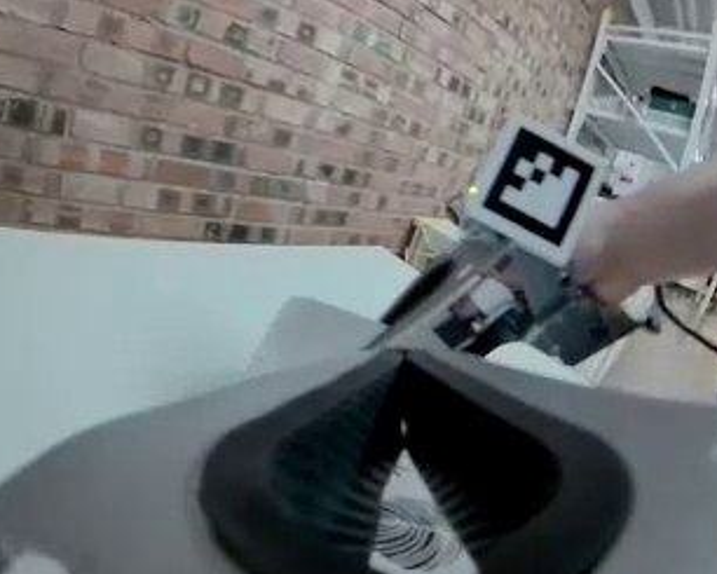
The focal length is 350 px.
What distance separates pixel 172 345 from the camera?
0.321 metres

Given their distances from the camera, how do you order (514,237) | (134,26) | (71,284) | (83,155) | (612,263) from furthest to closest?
1. (83,155)
2. (134,26)
3. (71,284)
4. (612,263)
5. (514,237)

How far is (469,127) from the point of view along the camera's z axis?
1076 millimetres

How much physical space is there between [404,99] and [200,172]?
57.1 centimetres

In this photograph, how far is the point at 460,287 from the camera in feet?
0.704

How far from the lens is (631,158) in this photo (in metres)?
1.807

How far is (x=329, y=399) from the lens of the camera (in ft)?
0.287

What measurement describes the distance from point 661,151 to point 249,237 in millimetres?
1737

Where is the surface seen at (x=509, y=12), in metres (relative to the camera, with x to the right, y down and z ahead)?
(0.529, -0.916, 0.900)

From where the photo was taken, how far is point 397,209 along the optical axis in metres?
1.073

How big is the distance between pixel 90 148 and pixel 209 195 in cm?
26.0

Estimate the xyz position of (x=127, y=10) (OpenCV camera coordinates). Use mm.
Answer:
(-424, -449, 432)

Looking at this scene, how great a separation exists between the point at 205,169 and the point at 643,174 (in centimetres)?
239.7

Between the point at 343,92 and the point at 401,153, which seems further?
the point at 401,153

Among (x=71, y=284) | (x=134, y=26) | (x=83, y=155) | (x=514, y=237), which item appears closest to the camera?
(x=514, y=237)

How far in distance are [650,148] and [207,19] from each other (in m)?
2.157

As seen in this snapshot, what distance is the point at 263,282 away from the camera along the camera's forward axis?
0.485 meters

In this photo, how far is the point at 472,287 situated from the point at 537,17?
1.411 meters

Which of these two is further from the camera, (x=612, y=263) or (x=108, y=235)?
(x=108, y=235)

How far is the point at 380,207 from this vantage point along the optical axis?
102.5 cm

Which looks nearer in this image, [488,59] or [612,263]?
[612,263]

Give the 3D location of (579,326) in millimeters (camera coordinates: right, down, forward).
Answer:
(148, 34, 222)

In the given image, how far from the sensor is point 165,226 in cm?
70.3
